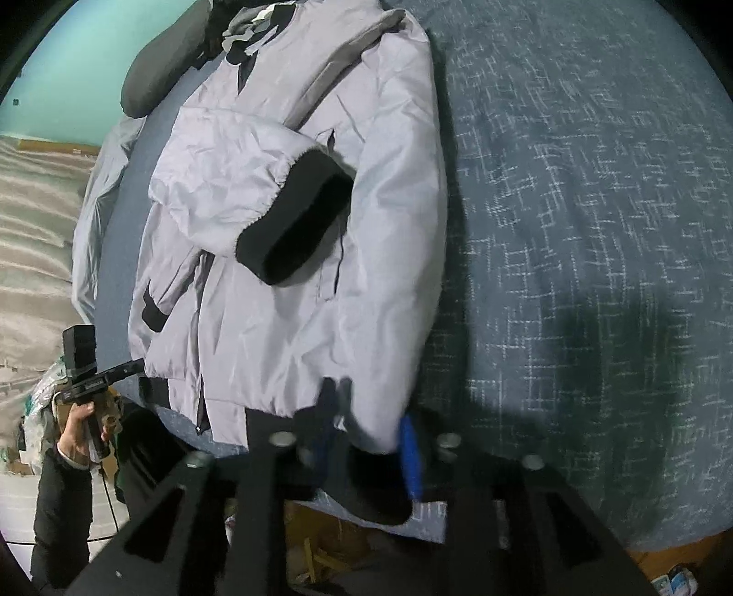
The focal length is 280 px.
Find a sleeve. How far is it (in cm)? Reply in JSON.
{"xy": [393, 276], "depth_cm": 11.0}
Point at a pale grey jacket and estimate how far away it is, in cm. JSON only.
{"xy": [293, 247], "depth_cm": 17.1}
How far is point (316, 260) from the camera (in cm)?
17.9
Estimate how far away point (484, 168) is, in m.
0.129
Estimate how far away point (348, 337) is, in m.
0.121
